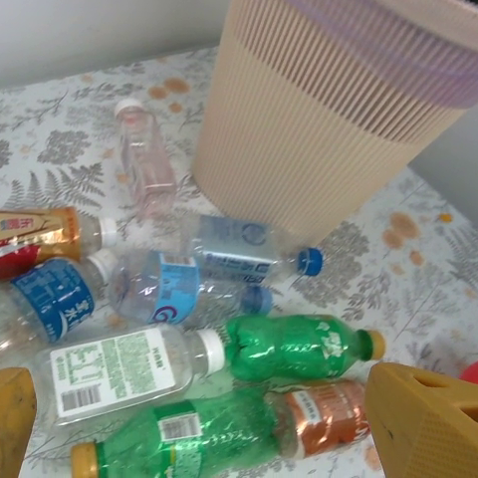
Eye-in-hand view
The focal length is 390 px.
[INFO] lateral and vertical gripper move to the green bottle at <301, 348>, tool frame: 9.4 centimetres right; 16.7 centimetres down
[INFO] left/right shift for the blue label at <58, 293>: 11.3 centimetres left
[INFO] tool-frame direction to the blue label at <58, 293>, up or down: down
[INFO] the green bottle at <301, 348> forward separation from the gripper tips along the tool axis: 20.7 centimetres
